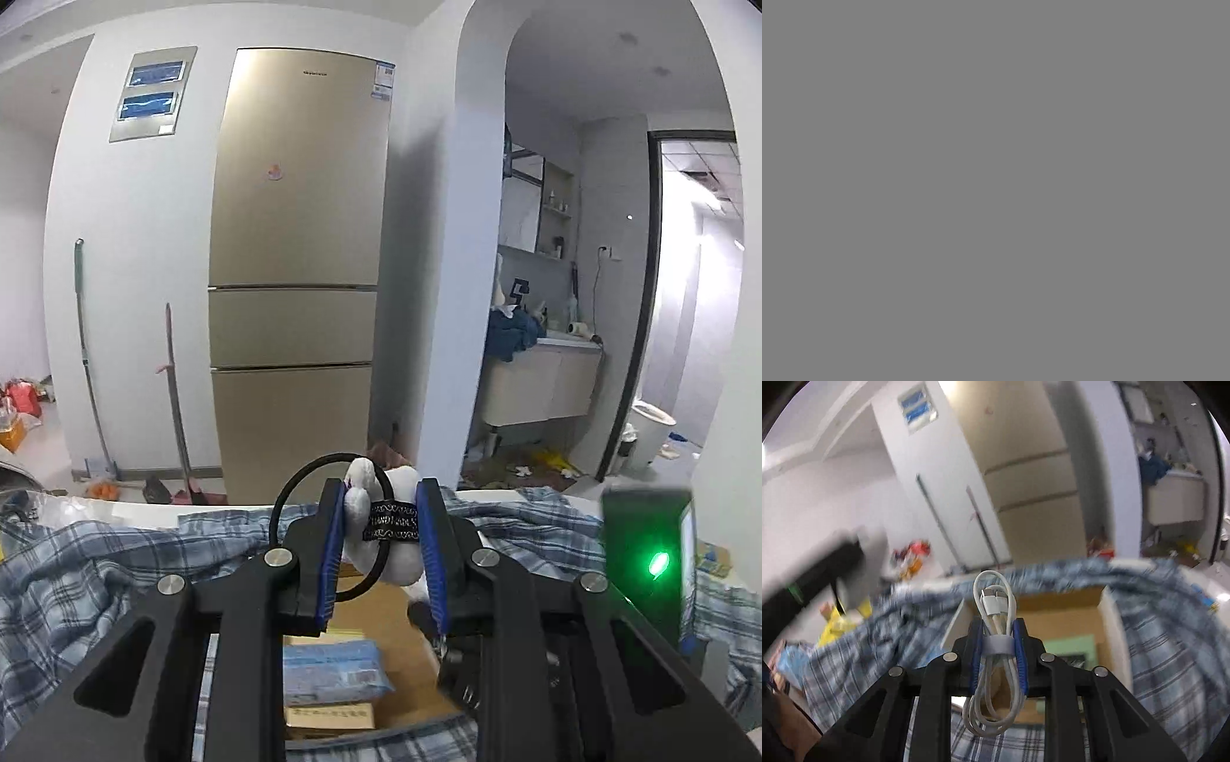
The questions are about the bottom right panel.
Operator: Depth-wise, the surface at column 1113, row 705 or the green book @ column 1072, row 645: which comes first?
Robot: Looks like the surface at column 1113, row 705.
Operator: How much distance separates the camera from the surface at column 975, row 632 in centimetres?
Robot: 9.6 cm.
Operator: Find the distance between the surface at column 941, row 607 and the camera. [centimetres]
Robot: Estimated at 37.0 cm.
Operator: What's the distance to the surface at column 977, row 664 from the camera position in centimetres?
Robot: It's 7.5 cm away.
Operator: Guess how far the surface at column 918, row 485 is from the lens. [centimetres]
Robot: Depth: 148.0 cm.
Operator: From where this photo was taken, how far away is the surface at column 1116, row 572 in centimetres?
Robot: Roughly 25.6 cm.
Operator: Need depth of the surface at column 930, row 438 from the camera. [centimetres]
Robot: Looks like 117.8 cm.
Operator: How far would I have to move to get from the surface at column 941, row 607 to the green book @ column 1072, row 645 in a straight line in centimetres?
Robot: About 27.4 cm, straight-line.
